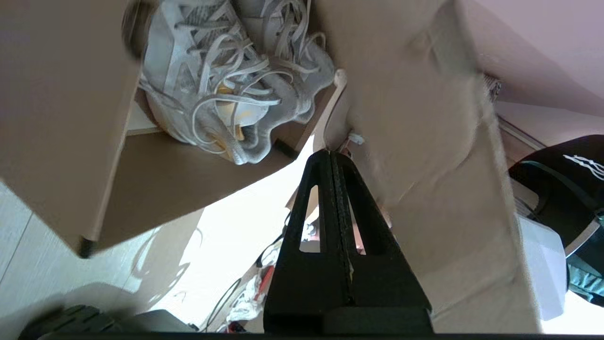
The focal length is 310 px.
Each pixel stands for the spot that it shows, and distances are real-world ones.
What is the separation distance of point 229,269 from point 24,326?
1.542 ft

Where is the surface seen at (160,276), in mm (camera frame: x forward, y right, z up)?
(523, -242, -174)

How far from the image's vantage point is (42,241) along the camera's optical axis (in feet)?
1.009

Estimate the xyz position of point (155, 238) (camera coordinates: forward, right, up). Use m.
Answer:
(0.461, -0.219, -0.096)

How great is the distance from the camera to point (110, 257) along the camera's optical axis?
0.406 m

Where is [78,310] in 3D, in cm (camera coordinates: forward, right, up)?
(37.5, -27.5, -16.7)

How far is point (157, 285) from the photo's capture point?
531 mm

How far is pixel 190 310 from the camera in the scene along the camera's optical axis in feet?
2.330

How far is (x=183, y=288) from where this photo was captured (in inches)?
24.56

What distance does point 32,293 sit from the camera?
12.93 inches

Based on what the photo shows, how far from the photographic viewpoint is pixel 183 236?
20.65 inches

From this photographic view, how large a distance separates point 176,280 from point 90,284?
19.7 centimetres

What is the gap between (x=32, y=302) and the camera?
33.6 centimetres

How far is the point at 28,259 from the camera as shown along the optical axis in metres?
0.303
